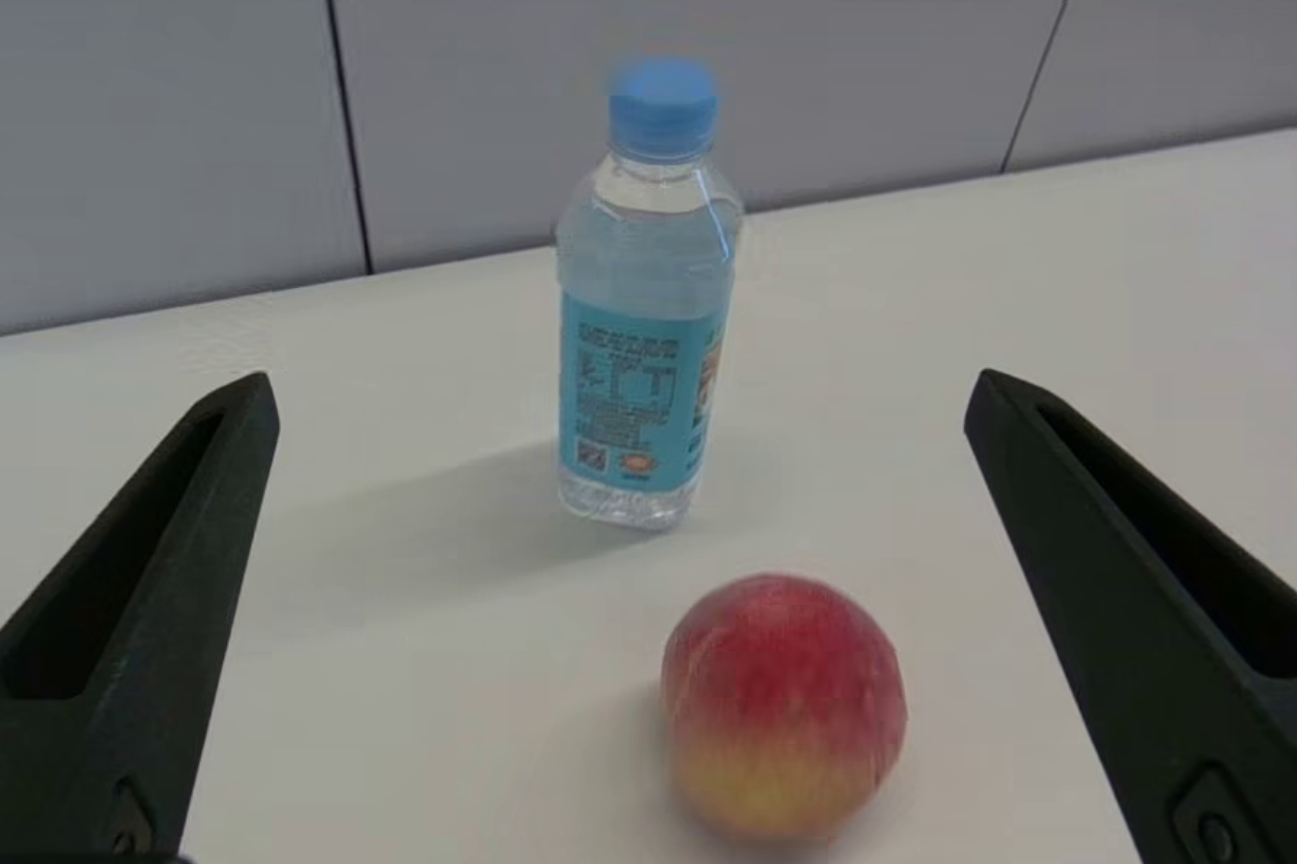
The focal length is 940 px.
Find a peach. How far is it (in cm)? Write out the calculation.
Position in the image: (778, 672)
Endpoints: (784, 575), (784, 840)
Size in pixels = 840 - 575 = 265 px
Actual size: about 7.5 cm
Distance = focal length * actual size / size in pixels = 940 * 7.5 / 265 = 26.6 cm
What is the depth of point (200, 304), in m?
0.491
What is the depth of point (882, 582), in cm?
36.3
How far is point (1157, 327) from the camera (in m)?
0.484
